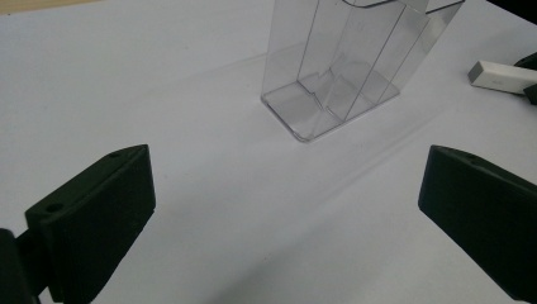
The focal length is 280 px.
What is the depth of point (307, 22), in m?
0.155
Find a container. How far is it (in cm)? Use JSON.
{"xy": [348, 63], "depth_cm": 15.7}
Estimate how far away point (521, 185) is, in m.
0.065
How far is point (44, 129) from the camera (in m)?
0.181
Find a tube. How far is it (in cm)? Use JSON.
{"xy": [500, 74], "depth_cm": 27.1}
